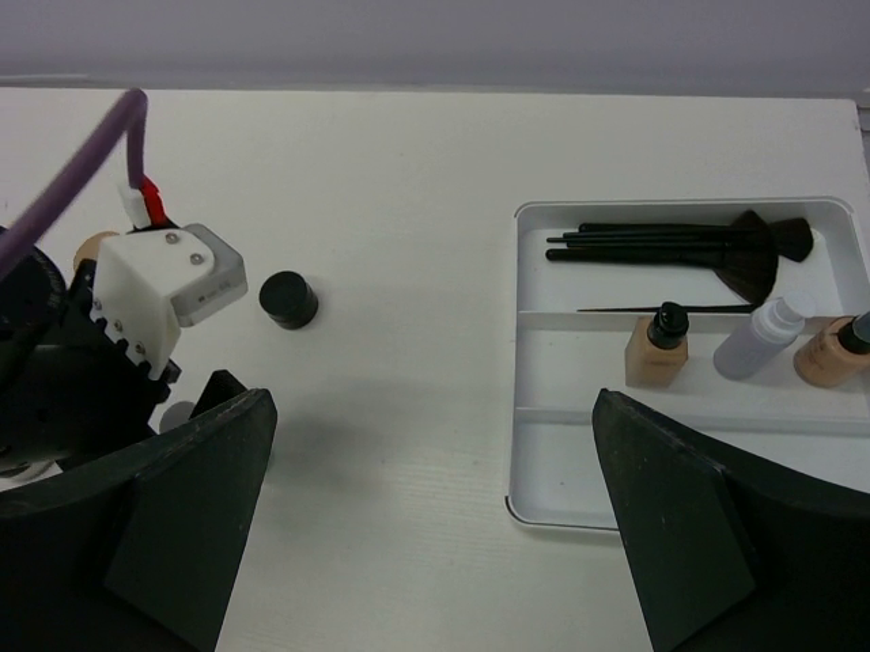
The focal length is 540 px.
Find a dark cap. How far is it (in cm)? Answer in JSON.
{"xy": [288, 299], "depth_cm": 47.1}
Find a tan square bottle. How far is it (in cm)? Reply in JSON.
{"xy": [657, 352], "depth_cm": 36.2}
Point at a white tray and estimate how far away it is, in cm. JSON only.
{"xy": [810, 428], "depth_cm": 38.5}
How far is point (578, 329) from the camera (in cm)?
44.5
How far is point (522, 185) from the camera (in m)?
0.523
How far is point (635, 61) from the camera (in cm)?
55.4
